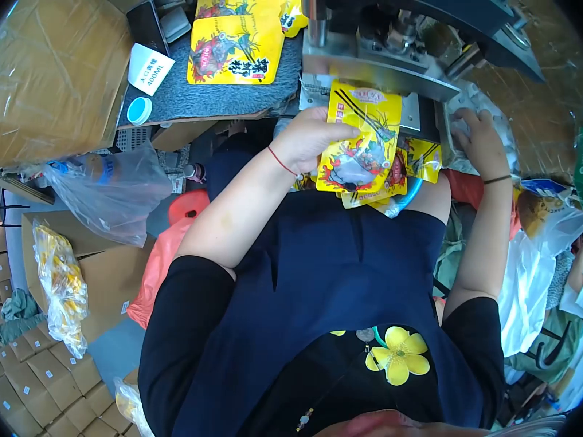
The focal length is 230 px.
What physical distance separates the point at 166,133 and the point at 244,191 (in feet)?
2.411

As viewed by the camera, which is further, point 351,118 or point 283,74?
point 283,74

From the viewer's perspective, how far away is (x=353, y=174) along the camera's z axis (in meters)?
0.329

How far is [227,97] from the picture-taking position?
0.352 metres

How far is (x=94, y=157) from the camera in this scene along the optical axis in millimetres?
465

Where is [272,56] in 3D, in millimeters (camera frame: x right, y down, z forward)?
(-32, -291, 328)

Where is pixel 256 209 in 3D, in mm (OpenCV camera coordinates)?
(-49, -13, 313)

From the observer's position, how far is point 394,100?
28.9 centimetres

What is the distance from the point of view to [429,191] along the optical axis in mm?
508

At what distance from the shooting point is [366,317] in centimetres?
24.6

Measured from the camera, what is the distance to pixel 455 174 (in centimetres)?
74.7

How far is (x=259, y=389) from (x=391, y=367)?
0.463 ft

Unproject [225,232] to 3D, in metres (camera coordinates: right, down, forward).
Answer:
(-0.095, 0.020, 0.315)

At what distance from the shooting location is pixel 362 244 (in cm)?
36.4

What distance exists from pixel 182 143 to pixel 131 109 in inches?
24.28

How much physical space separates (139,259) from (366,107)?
1.224 meters

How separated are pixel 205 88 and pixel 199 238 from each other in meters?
0.281

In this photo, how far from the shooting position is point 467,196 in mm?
700

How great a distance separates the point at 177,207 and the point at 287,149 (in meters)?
0.793
